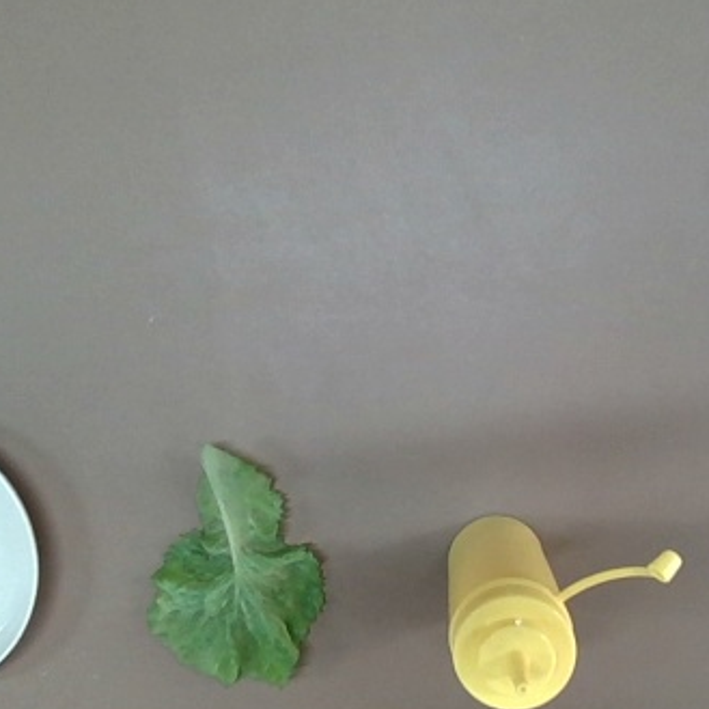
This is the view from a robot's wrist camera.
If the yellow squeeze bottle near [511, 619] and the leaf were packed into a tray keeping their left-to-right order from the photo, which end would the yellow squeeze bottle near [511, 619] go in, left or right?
right

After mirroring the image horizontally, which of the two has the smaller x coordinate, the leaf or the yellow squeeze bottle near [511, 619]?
the yellow squeeze bottle

